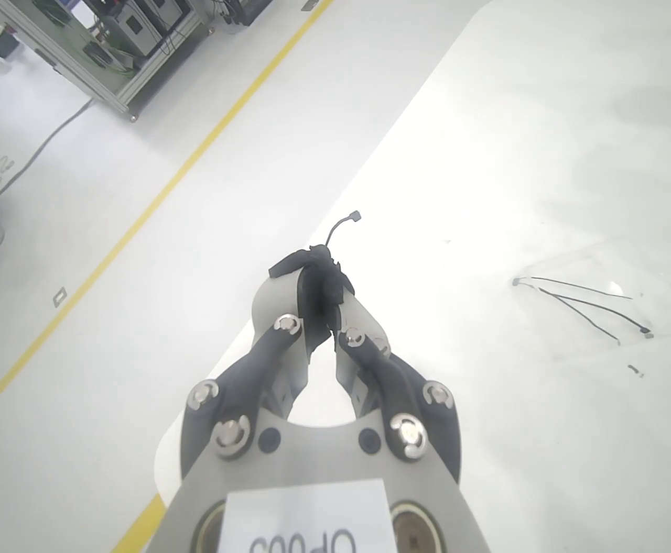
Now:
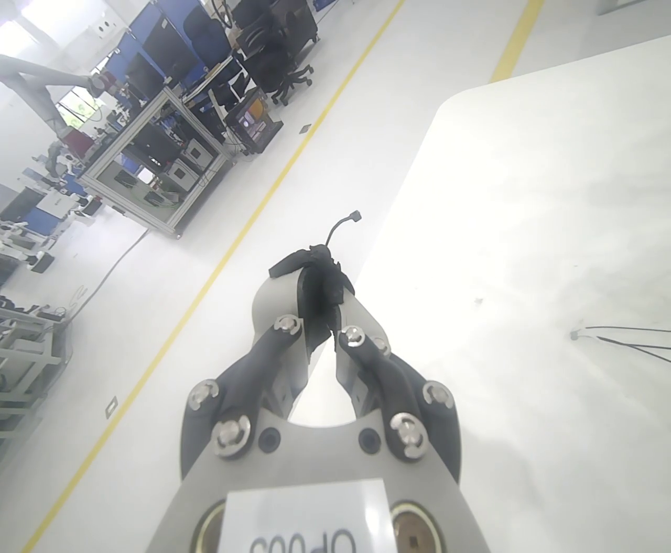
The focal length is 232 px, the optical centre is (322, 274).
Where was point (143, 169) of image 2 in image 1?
[80, 3]
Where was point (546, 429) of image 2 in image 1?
[465, 351]
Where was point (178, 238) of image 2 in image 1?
[133, 121]
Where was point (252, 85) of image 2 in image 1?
out of view
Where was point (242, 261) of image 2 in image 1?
[212, 166]
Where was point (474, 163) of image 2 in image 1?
[492, 94]
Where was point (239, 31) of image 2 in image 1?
out of view
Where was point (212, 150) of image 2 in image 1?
[182, 1]
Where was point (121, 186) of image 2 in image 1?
[46, 19]
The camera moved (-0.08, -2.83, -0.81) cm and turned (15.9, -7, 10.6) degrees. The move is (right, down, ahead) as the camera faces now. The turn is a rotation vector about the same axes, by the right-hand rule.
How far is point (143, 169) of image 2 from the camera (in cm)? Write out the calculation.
In image 1: (80, 3)
Lens distortion: small
Corrected for the turn = (80, 3) rotated by (-15.9, 7, -10.6) degrees = (143, 167)
Shift in y = 167 - 169 = -2 px, too small to triangulate
Depth by eye ≈ 287.8 cm
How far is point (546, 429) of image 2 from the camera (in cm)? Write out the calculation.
In image 1: (465, 351)
Lens distortion: small
Corrected for the turn = (465, 351) rotated by (-15.9, 7, -10.6) degrees = (554, 405)
Shift in y = 405 - 429 = -24 px
Pixels from centre = 405 - 274 = 131 px
Depth = (focal length · move down - pixels from centre · move ahead) / shift = (232 · (-2.83) - 131 · (-0.81)) / (-24) = (-656.56 - (-106.11)) / (-24) = -550.45 / (-24) = 22.9 cm
